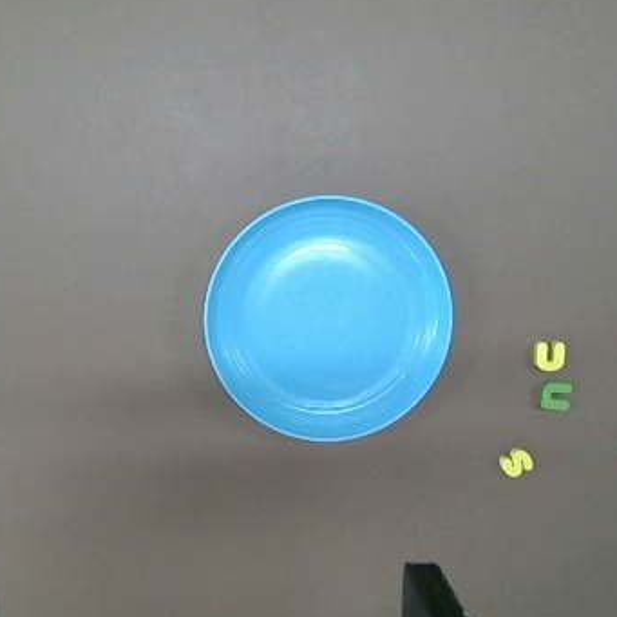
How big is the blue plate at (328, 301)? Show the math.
True size ≈ 19.5 cm
Edges: (205, 318), (451, 318)
Size in pixels = 451 − 205 = 246 px
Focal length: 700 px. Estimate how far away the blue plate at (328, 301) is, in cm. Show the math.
Distance from the camera = focal length × true size ÷ size in pixels = 700 × 19.5 ÷ 246 = 55.5 cm
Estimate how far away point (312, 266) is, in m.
0.572
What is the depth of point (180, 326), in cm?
58.5
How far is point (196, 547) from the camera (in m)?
0.608
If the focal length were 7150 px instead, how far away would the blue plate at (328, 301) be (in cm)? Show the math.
Distance from the camera = focal length × true size ÷ size in pixels = 7150 × 19.5 ÷ 246 = 566.8 cm
